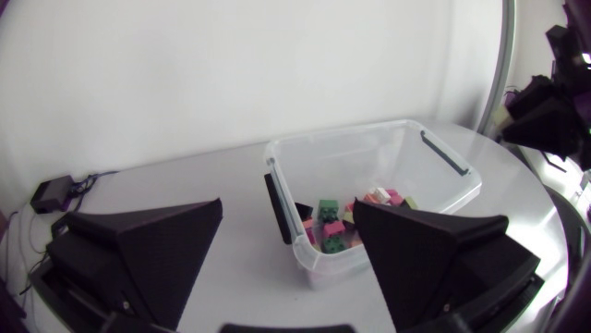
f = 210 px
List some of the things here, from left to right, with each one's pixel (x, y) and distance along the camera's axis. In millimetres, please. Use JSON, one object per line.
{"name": "green toy block", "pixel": [328, 209], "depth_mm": 342}
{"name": "green toy block", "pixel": [333, 244], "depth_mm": 313}
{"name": "pink toy block", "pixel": [337, 228], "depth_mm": 330}
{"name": "clear plastic container", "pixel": [342, 165], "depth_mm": 340}
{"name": "green toy block", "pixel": [348, 221], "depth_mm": 342}
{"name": "green toy block", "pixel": [408, 202], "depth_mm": 333}

